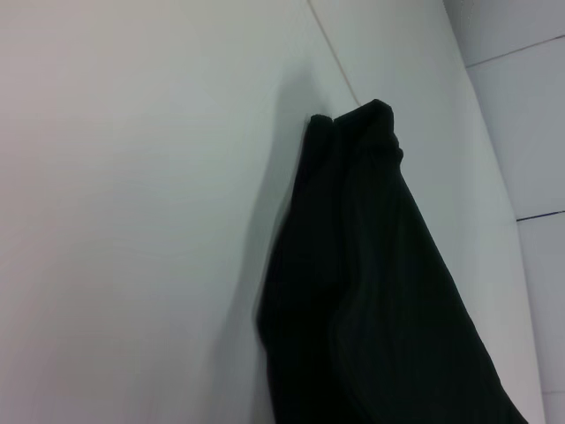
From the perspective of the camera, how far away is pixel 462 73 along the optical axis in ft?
2.912

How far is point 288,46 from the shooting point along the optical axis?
0.277 metres

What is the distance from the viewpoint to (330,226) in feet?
0.829

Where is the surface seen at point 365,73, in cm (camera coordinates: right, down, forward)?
(6.5, -10.3, 39.3)

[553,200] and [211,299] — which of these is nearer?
[211,299]

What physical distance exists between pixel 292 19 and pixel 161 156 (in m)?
0.156

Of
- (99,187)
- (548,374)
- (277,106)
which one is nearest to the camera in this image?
(99,187)

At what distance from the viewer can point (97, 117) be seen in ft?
0.484

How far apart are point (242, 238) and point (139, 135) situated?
5.7 centimetres

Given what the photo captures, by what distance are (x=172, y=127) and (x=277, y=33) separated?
117 millimetres

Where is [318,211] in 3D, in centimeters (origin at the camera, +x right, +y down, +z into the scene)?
(1.9, -0.2, 24.7)

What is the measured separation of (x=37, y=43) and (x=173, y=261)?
0.226 ft

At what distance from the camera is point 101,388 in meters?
0.130

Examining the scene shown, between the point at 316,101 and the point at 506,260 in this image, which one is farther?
the point at 506,260

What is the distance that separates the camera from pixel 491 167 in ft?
3.188

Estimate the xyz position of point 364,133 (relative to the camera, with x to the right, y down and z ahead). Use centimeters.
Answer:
(4.9, -4.6, 30.0)

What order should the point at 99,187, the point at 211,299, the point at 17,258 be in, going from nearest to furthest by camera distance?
the point at 17,258 → the point at 99,187 → the point at 211,299

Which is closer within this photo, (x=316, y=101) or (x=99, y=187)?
(x=99, y=187)

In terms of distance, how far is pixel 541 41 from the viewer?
2.948ft

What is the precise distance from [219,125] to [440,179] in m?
0.401

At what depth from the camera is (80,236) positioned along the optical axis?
13.4 cm

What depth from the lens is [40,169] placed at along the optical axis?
0.419ft

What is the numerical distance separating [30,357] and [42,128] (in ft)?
0.176
